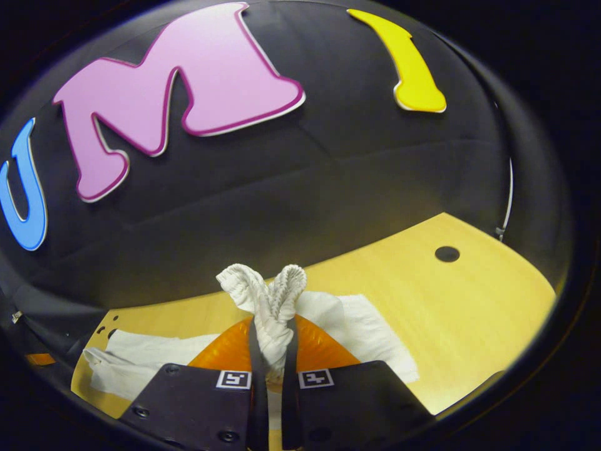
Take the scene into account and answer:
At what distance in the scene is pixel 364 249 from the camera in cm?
43.2

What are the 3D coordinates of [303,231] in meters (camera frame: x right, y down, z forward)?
(0.005, 0.012, 0.350)

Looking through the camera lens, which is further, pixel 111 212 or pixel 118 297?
pixel 118 297

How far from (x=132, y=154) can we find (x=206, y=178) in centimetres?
11.7

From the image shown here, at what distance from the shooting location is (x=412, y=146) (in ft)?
0.979

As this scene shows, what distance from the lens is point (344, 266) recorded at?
402 mm

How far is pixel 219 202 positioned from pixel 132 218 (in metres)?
0.153

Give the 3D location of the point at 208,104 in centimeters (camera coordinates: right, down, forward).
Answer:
(-10.2, -16.6, 17.8)

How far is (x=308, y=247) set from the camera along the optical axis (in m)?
0.380

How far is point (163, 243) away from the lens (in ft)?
0.933

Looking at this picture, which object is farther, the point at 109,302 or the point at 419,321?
the point at 109,302

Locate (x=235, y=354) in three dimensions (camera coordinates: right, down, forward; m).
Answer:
(-0.030, 0.074, 0.077)

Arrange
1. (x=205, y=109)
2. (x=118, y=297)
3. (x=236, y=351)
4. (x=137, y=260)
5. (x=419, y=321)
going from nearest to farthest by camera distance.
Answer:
(x=236, y=351) → (x=205, y=109) → (x=419, y=321) → (x=137, y=260) → (x=118, y=297)

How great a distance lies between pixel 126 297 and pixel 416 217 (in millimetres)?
782

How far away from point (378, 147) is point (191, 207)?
0.307 m

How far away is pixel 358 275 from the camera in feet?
1.207

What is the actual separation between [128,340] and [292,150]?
23.54 inches

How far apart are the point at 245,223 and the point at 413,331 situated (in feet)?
1.062

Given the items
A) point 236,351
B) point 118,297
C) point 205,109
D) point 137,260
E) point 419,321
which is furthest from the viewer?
point 118,297

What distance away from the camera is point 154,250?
0.940 ft

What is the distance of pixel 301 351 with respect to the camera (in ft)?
0.282

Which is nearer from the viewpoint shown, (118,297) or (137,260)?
(137,260)

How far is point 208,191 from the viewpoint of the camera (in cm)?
25.4
